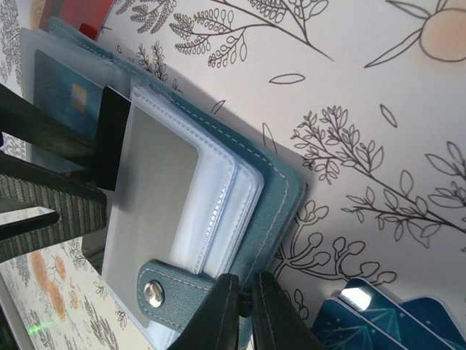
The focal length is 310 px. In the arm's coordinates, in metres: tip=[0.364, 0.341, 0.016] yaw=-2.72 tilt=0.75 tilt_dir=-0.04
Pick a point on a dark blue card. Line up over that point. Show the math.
Dark blue card: pixel (425, 308)
Spot straight below the gripper: (250, 289)
Gap right in the image: about 0.046 m
Gap up in the image: about 0.009 m (measured parallel to the ground, though from here the point appears below the landing spot)
Image right, in the arm's axes = (cos(yaw), sin(yaw)) = (cos(-2.72), sin(-2.72)) = (-0.912, -0.409)
Image up, in the arm's axes = (-sin(yaw), cos(yaw)) = (0.409, -0.912)
Move = gap right * image right + gap up * image up = 0.046 * (-0.912, -0.409) + 0.009 * (0.409, -0.912) = (-0.038, -0.027) m
New position = tip + move = (0.364, 0.341) + (-0.038, -0.027) = (0.326, 0.314) m
Distance to move = sqrt((-0.038)^2 + (-0.027)^2) = 0.047 m
Lined up before the move (within 0.02 m)? 0.047 >= 0.02, so no
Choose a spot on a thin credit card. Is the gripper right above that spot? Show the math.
Thin credit card: pixel (386, 315)
Spot straight below the gripper: (250, 289)
Gap right in the image: about 0.038 m
Gap up in the image: about 0.005 m (measured parallel to the ground, though from here the point appears below the landing spot)
Image right, in the arm's axes = (cos(yaw), sin(yaw)) = (cos(-2.72), sin(-2.72)) = (-0.912, -0.409)
Image up, in the arm's axes = (-sin(yaw), cos(yaw)) = (0.409, -0.912)
Move = gap right * image right + gap up * image up = 0.038 * (-0.912, -0.409) + 0.005 * (0.409, -0.912) = (-0.033, -0.020) m
New position = tip + move = (0.364, 0.341) + (-0.033, -0.020) = (0.331, 0.321) m
Distance to move = sqrt((-0.033)^2 + (-0.020)^2) = 0.039 m
Lined up (within 0.02 m)? 0.039 >= 0.02, so no
